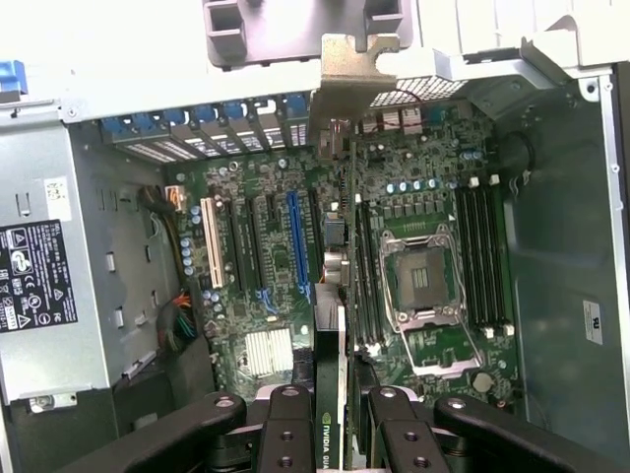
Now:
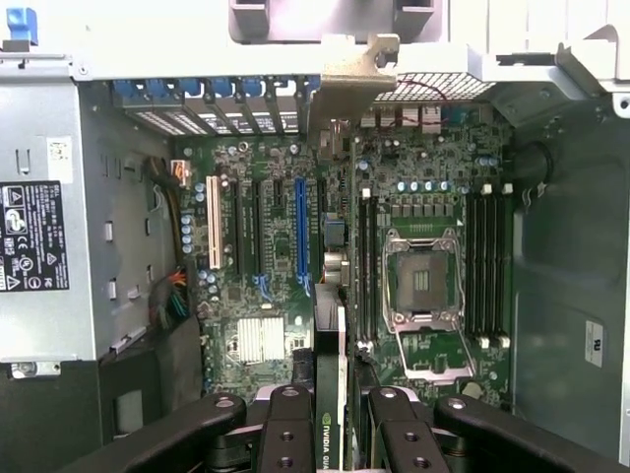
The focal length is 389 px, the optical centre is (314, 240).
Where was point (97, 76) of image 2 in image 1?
[86, 116]
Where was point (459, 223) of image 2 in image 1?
[451, 218]
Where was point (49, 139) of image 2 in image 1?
[46, 181]
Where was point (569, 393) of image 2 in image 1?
[576, 374]
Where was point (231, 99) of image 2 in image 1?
[215, 123]
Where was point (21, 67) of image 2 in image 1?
[13, 116]
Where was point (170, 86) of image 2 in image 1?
[156, 117]
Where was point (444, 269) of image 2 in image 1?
[441, 264]
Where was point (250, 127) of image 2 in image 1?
[238, 147]
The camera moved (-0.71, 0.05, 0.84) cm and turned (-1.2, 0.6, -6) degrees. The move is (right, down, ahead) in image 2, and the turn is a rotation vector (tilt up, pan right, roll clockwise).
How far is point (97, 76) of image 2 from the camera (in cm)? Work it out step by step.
Match in image 1: (86, 116)
Lens distortion: small
With the camera's turn undone = (86, 116) rotated by (1.2, -0.6, 6) degrees = (94, 82)
Parallax in y = 82 - 76 = 6 px, too small to triangulate
Estimated depth ≈ 21.7 cm
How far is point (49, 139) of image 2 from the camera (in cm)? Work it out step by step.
Match in image 1: (46, 181)
Lens distortion: small
With the camera's turn undone = (46, 181) rotated by (1.2, -0.6, 6) degrees = (47, 144)
Parallax in y = 144 - 139 = 5 px, too small to triangulate
Estimated depth ≈ 22.2 cm
